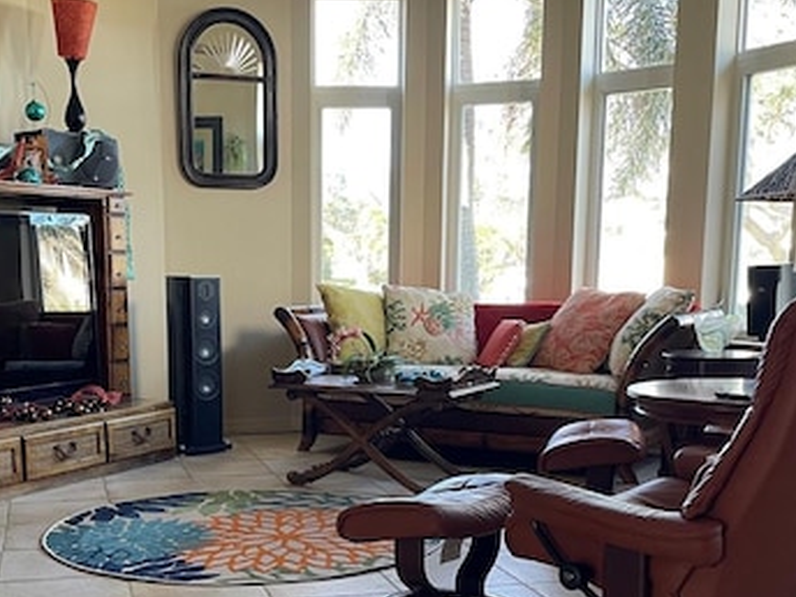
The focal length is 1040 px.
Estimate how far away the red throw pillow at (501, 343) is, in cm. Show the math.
Edge pixels: (519, 318), (485, 368)
True size ≈ 34.5 cm
Size in pixels = √((519 − 485)² + (368 − 318)²) = 60 px
Depth = focal length × true size ÷ size in pixels = 1040 × 34.5 ÷ 60 = 598.0 cm
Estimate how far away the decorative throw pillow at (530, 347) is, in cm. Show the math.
Edge pixels: (548, 322), (506, 367)
True size ≈ 35.4 cm
Size in pixels = √((548 − 506)² + (367 − 322)²) = 62 px
Depth = focal length × true size ÷ size in pixels = 1040 × 35.4 ÷ 62 = 593.8 cm
